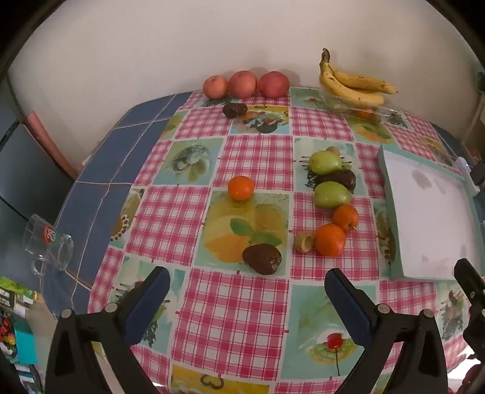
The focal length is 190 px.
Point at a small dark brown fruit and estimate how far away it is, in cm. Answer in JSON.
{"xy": [263, 257], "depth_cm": 19.5}
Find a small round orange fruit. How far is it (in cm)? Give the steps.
Position in the image: (241, 186)
Edges: (227, 188), (254, 188)
Size in pixels = 254 - 227 = 27 px
True size ~ 3.6 cm
Depth = focal length * true size / size in pixels = 190 * 3.6 / 27 = 25.3 cm
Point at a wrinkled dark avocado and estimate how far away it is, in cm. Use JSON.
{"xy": [344, 177], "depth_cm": 23.1}
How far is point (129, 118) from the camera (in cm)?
48.5
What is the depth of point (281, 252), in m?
0.222
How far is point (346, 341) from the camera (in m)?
0.153
